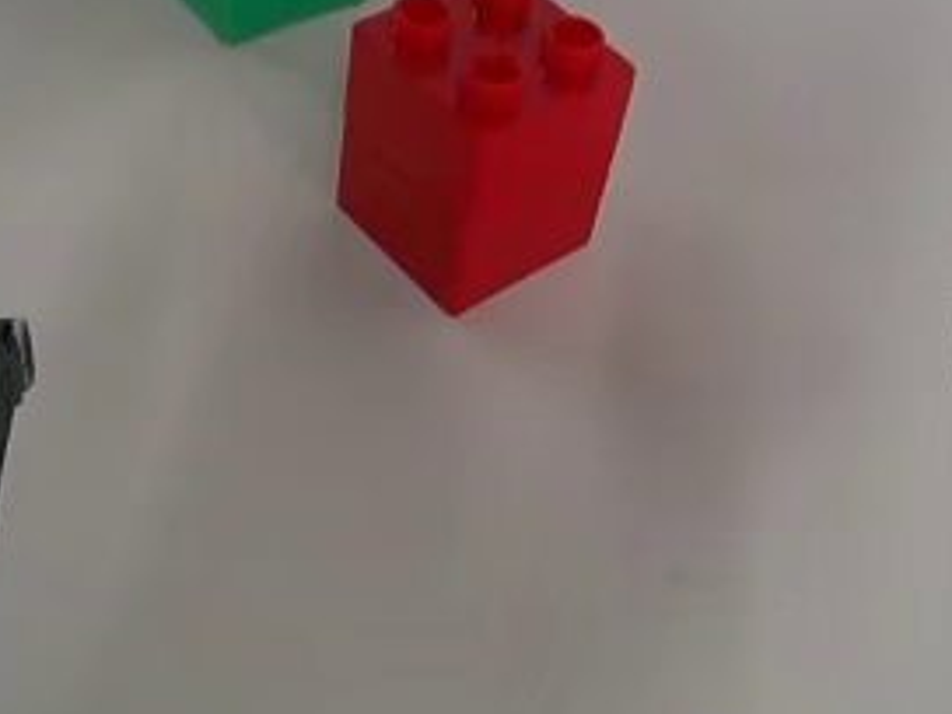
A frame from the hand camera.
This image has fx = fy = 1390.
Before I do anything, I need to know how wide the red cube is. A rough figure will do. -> 2 in
